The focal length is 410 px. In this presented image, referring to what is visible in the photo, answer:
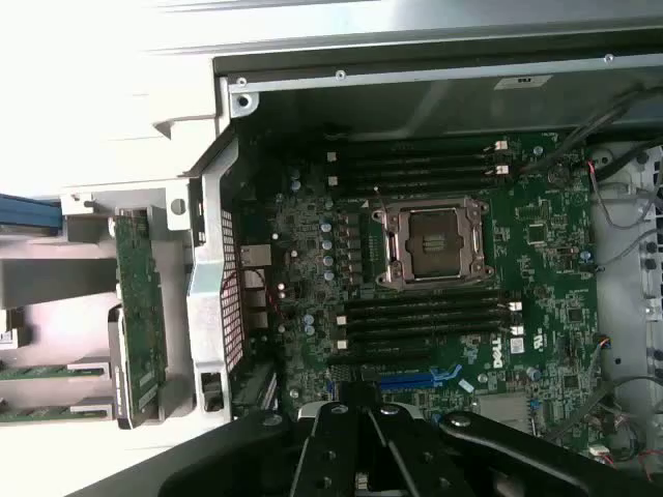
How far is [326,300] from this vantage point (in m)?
0.35

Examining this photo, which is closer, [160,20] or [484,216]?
[160,20]

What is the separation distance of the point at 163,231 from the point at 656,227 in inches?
17.16

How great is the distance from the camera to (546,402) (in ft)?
1.17

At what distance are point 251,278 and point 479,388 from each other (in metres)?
0.22

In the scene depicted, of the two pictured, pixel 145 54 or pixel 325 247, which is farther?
pixel 325 247

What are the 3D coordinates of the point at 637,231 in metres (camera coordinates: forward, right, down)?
(0.364, 0.278, -0.020)

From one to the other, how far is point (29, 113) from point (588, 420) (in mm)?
576

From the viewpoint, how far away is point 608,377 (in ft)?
1.20

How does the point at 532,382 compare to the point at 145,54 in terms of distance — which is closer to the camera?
the point at 145,54

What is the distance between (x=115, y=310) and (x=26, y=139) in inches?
8.05

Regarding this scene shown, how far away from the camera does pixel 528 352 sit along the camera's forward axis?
356mm

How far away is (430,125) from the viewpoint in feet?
1.07

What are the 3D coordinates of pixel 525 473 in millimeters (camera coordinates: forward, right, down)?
(84, 41, 46)

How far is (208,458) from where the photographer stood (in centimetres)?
8.4

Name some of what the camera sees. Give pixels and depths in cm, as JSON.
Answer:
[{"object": "green motherboard", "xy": [539, 238], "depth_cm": 35.6}]

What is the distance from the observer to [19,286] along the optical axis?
0.24m

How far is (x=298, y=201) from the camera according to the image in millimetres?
354
